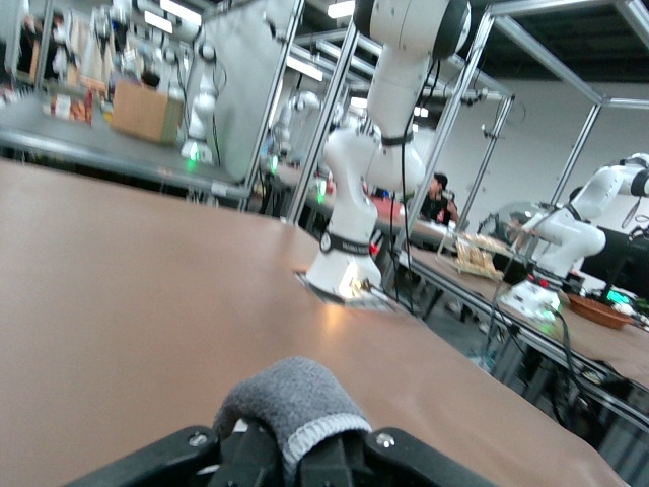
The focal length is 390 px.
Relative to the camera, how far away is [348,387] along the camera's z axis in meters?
0.618

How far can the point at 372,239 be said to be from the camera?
1043mm

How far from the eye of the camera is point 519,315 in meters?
1.478

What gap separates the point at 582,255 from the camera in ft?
4.898

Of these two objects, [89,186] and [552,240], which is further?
[552,240]

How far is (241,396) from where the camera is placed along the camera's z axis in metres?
0.124

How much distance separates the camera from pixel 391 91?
77.8 centimetres

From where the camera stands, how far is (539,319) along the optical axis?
1.493 metres

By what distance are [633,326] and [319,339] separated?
2145 millimetres

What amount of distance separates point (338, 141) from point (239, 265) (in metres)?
0.392

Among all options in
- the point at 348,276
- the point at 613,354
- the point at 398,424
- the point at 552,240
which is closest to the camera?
the point at 398,424

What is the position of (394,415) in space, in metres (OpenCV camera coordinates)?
(0.101, 0.251, 0.588)

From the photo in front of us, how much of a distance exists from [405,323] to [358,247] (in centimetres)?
22.4

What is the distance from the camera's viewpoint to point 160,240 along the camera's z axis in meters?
0.980

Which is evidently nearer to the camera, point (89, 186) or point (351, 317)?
point (351, 317)

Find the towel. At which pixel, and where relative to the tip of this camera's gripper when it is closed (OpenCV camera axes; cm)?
(293, 399), offset (0.0, -1.7, -4.8)

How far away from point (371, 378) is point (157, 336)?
35.1cm

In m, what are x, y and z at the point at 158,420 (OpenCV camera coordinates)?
(-0.186, 0.190, 0.431)
